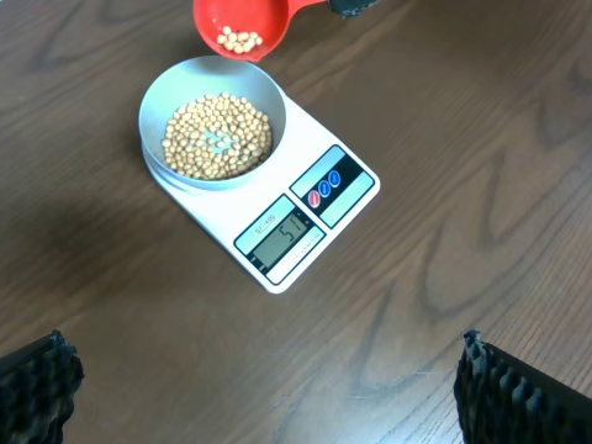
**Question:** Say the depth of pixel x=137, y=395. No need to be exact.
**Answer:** Approximately 0.32 meters.

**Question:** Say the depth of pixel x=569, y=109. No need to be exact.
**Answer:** Approximately 0.46 meters.

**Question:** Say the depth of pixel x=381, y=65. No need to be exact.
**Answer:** Approximately 0.46 meters.

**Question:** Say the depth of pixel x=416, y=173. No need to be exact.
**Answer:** Approximately 0.42 meters.

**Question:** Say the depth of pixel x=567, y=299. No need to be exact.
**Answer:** Approximately 0.39 meters.

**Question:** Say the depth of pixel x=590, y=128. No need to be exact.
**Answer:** Approximately 0.46 meters.

